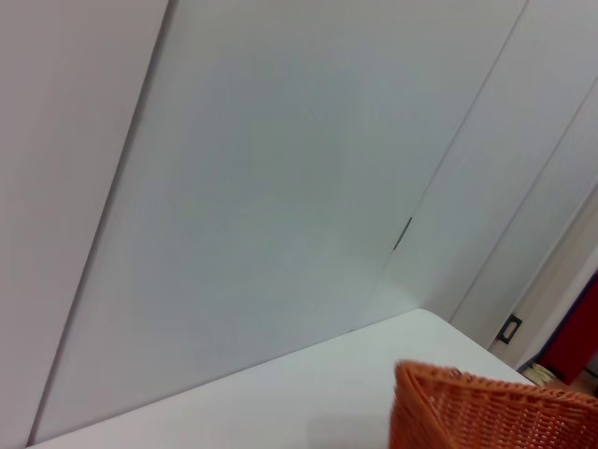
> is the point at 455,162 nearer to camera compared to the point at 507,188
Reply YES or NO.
YES
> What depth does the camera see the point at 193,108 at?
about 13.1 in
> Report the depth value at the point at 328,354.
about 27.2 in
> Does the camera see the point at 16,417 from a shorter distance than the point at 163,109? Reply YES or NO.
NO
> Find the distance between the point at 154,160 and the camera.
about 13.1 in
